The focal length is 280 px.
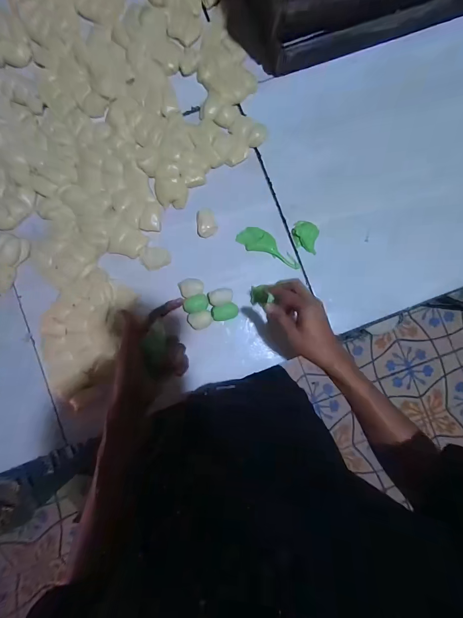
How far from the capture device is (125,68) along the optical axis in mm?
499

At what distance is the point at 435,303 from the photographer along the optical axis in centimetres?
135.5

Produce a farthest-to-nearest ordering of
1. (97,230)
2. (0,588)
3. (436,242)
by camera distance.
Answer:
(0,588) → (436,242) → (97,230)

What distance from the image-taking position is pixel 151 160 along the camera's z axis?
50.1cm

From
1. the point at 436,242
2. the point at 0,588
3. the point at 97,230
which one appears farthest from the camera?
the point at 0,588

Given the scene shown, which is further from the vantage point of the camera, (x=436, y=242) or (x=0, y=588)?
(x=0, y=588)

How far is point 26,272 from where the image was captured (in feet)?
1.610

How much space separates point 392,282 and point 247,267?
0.437 m

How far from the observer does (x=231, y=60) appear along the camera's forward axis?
51.1cm

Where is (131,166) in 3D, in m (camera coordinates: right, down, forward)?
(-0.180, -0.255, 0.496)

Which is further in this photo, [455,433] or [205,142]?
[455,433]

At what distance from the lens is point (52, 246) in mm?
485

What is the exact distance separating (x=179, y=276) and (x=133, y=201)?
0.516ft

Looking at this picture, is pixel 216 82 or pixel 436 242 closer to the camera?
pixel 216 82

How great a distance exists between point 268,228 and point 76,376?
43.0 centimetres

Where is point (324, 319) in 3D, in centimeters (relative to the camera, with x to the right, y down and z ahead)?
(13.0, 1.5, 38.6)

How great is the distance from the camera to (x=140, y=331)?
36.2 centimetres

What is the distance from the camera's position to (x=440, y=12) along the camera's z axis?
519 millimetres

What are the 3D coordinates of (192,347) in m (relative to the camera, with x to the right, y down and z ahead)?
(-0.070, 0.068, 0.494)

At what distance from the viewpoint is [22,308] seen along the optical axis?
497 mm

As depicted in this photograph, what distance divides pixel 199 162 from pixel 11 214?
1.136 feet

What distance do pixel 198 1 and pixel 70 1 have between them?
0.758ft

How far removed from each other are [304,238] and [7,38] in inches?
25.42
